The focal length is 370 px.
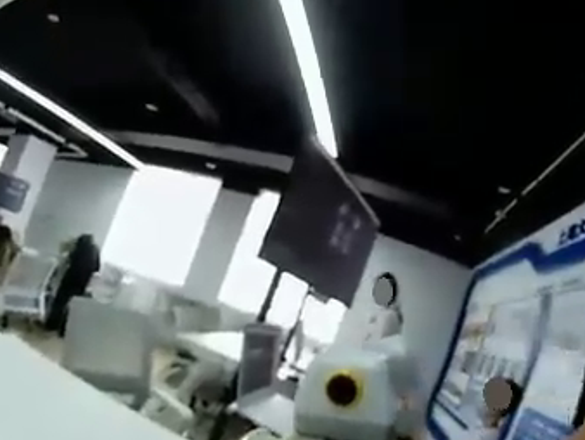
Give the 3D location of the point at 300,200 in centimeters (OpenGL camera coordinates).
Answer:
(2.0, 5.2, -95.1)

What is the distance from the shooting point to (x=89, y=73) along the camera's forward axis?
341.7 cm

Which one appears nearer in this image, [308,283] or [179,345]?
[308,283]

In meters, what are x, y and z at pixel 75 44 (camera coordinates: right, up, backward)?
(-2.000, 1.884, -2.862)

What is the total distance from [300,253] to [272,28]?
2.163 meters

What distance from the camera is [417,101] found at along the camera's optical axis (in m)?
2.708

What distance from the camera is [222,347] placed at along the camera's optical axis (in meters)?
2.345

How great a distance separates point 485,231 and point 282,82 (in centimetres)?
270.4

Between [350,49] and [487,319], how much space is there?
9.185ft

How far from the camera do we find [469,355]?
325.9 centimetres

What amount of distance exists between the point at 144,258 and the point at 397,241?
144.00 inches

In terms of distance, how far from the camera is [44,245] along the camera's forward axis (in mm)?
5377

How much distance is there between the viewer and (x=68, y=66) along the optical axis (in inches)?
129.09

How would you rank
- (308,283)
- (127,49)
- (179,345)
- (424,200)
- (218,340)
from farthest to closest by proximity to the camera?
1. (424,200)
2. (127,49)
3. (218,340)
4. (179,345)
5. (308,283)

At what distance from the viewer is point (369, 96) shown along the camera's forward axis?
9.417ft

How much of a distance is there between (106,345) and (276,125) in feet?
10.068

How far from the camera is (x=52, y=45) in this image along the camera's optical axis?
112.82 inches

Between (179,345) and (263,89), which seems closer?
(179,345)

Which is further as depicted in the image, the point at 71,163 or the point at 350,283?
the point at 71,163

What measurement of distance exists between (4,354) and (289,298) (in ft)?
12.683

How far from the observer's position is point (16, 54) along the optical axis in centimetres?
296.2

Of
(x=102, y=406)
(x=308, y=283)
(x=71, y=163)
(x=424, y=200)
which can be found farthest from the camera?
(x=71, y=163)

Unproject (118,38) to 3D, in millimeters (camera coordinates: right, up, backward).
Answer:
(-1477, 1753, -2794)
